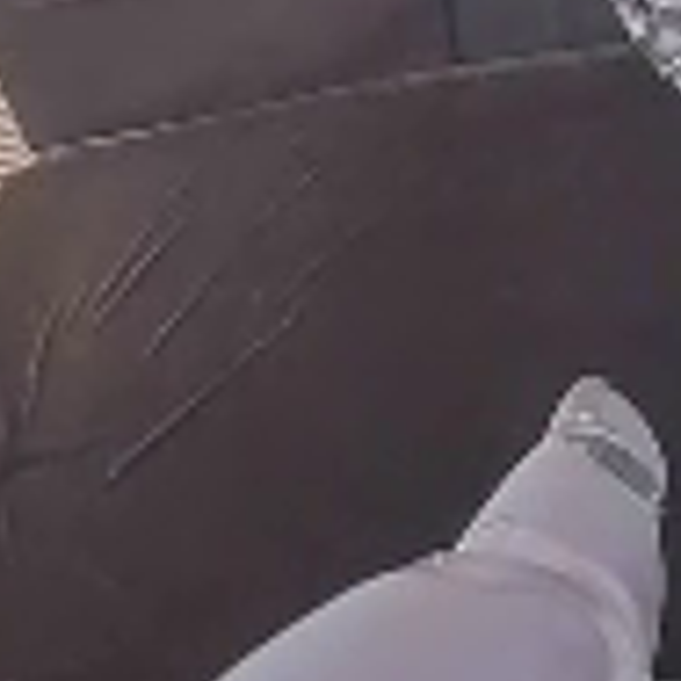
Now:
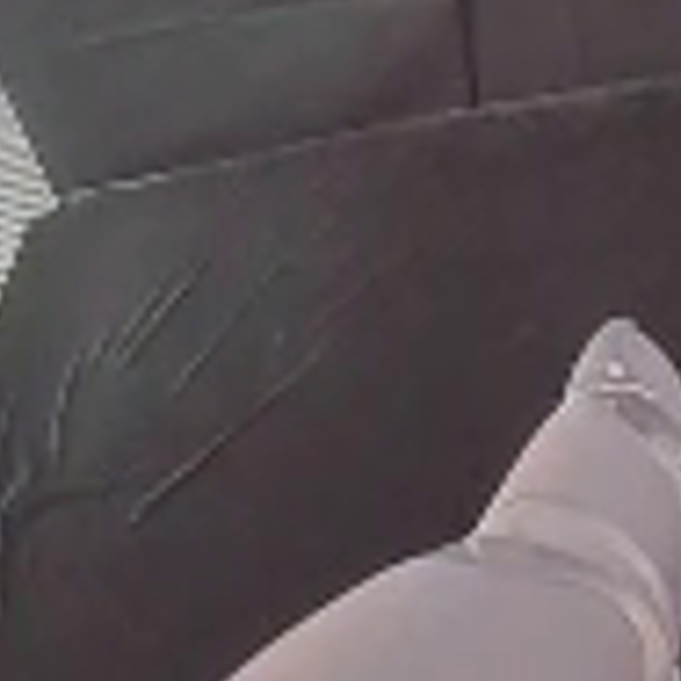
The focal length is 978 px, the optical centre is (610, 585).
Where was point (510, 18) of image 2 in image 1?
out of view
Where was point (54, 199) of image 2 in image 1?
[30, 155]
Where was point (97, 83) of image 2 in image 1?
[75, 39]
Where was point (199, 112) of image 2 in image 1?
[177, 69]
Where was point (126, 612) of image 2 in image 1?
[102, 571]
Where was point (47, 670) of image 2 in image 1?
[23, 629]
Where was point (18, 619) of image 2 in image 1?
out of view
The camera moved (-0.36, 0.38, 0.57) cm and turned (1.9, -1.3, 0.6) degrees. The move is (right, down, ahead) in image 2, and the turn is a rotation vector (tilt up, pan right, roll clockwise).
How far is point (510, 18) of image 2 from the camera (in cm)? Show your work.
Match in image 1: out of view, so can't triangulate
Depth ≈ 113.7 cm
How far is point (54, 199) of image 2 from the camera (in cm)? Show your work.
Match in image 1: (30, 155)
Lens distortion: too large to triangulate
Depth ≈ 137.1 cm
